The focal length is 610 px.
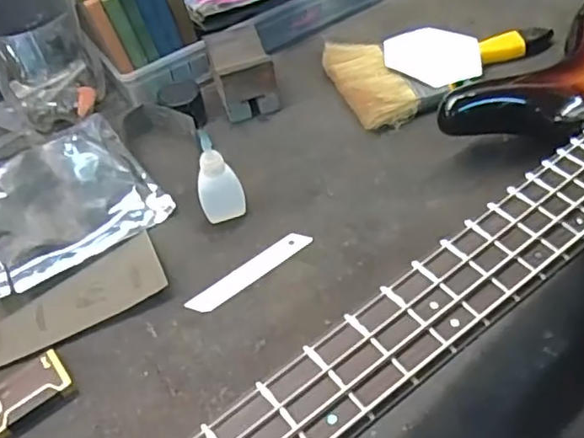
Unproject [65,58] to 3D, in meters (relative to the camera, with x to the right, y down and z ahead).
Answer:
(-0.203, -0.144, 0.554)

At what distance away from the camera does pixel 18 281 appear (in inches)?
18.28

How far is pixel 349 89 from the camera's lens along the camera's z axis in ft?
1.879

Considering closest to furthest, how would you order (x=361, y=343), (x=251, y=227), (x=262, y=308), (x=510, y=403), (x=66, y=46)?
(x=361, y=343), (x=510, y=403), (x=262, y=308), (x=251, y=227), (x=66, y=46)

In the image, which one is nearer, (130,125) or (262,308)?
(262,308)

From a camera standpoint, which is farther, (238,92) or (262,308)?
(238,92)

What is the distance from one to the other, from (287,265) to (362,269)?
57 mm

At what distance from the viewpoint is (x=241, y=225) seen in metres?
0.498

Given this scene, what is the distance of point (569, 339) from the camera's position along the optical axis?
397 millimetres

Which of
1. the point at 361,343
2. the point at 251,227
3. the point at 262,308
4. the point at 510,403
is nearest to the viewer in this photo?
the point at 361,343

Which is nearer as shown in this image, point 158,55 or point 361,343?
point 361,343

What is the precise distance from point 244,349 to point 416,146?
0.240 meters

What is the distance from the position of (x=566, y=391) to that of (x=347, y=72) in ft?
1.134

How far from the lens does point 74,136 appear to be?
569mm

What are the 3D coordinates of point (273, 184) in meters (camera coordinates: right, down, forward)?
(-0.016, -0.030, 0.521)

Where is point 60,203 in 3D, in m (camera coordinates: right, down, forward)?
(-0.192, -0.013, 0.514)

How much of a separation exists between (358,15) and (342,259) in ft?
1.147

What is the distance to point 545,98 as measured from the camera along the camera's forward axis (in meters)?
0.461

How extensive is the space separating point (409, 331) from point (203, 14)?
1.352ft

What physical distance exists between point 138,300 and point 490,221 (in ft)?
0.837

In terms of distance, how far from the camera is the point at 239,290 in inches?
17.96

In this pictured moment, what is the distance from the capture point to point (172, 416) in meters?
0.393

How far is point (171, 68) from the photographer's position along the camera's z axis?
0.605 m
